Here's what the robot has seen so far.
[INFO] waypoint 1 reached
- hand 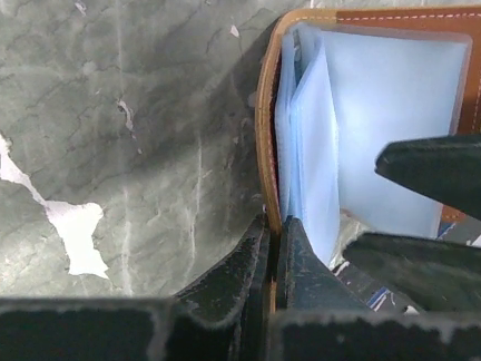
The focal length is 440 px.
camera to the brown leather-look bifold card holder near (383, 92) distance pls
17 cm
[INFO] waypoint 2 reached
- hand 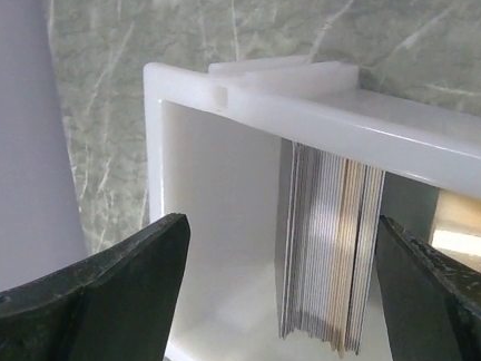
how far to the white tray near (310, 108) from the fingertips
5 cm
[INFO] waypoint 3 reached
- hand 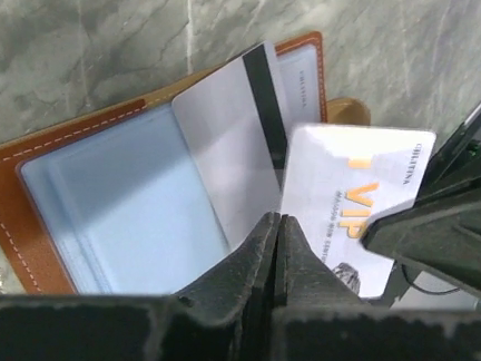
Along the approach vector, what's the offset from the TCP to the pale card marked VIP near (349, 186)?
2 cm
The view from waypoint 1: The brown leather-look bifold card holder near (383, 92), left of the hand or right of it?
right
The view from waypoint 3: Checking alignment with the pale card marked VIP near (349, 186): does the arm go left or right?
right
